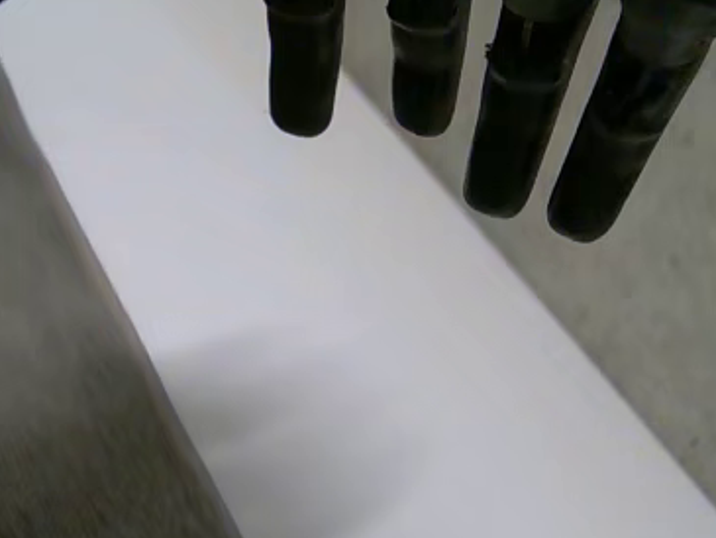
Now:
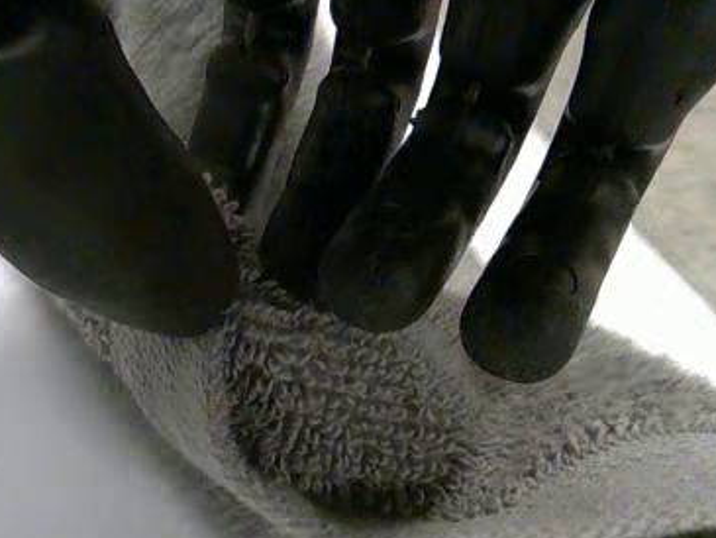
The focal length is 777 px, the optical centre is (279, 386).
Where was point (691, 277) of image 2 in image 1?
[530, 277]
